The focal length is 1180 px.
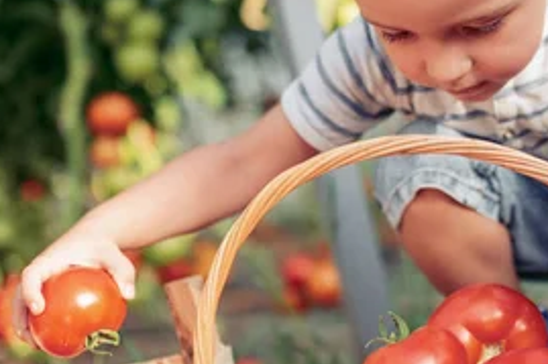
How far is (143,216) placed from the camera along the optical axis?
193 cm

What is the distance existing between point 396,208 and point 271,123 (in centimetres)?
27

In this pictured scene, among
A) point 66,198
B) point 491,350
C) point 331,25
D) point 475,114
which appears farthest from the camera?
point 66,198

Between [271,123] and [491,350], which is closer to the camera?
[491,350]

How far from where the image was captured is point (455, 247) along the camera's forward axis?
197 cm

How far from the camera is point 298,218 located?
4971 mm

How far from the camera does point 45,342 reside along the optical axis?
1701 millimetres

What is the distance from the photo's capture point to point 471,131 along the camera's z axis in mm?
2007

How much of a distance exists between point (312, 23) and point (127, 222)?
76 centimetres

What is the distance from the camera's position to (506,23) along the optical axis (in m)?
1.61

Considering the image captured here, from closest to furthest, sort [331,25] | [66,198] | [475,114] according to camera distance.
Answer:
[475,114], [331,25], [66,198]

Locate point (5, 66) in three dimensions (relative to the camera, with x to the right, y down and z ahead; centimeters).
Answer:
(-75, -33, 335)

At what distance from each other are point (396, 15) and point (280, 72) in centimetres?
268

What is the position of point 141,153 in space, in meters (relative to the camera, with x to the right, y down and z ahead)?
(-0.39, -0.08, 3.49)

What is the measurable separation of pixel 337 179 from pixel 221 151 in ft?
1.52

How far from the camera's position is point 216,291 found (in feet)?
4.99

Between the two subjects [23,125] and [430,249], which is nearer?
[430,249]

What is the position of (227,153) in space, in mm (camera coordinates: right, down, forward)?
(-80, -49, 2033)

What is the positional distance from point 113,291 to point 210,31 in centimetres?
173

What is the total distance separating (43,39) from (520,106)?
1911 mm

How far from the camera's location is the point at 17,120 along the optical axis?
361 centimetres

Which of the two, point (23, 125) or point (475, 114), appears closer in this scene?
point (475, 114)

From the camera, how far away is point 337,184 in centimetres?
245
